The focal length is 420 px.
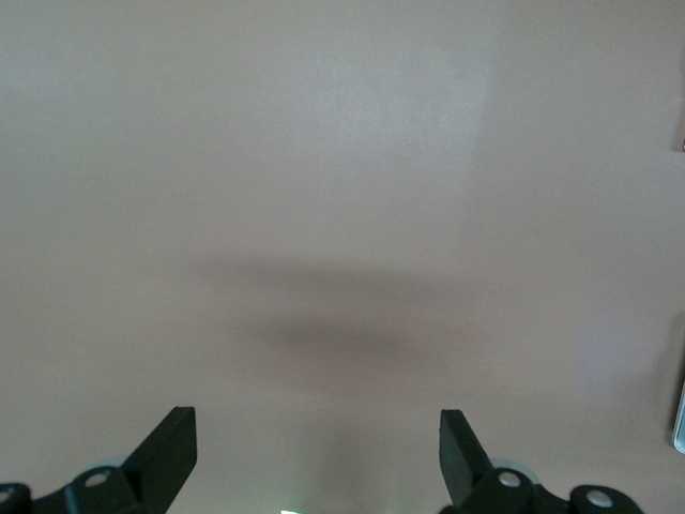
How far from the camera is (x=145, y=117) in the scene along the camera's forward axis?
1.721 ft

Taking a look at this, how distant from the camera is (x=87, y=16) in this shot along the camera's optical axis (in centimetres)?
50.3

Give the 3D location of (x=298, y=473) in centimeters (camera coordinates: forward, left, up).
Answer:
(61.9, 7.2, -31.8)

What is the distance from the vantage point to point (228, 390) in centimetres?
59.5

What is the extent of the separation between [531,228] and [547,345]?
0.165 m

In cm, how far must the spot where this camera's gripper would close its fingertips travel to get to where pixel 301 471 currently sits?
52.2

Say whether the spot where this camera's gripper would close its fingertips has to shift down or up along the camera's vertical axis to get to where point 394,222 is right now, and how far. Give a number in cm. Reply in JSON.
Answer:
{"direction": "up", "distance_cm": 11.4}

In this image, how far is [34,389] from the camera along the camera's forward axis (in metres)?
0.607

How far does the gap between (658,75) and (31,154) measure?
0.794 metres

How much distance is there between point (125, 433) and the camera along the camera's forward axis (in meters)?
0.615

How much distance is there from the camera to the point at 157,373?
1.950ft

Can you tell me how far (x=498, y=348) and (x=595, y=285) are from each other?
15.2 centimetres

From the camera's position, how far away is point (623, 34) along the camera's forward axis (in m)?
0.487

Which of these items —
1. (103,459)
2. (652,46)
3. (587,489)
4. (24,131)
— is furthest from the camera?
(103,459)

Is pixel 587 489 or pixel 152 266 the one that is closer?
pixel 587 489

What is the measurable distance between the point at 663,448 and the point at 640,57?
20.87 inches

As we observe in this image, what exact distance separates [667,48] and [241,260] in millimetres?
582

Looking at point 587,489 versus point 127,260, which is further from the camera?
point 127,260

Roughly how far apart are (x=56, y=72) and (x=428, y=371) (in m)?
0.622

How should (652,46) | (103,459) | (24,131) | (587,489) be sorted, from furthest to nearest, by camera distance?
(103,459)
(24,131)
(652,46)
(587,489)

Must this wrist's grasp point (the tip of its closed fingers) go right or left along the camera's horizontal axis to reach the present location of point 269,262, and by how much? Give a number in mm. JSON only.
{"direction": "left", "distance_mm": 92}

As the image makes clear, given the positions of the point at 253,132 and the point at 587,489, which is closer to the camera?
the point at 587,489

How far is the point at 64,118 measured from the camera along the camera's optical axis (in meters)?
0.528

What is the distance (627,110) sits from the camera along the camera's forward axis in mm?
504

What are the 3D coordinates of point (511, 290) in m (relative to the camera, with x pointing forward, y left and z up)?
(0.553, -0.221, -0.039)

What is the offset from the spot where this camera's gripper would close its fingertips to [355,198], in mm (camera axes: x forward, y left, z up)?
(371, -23, 143)

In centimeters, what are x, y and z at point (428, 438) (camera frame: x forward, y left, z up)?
(59.9, -12.0, -25.6)
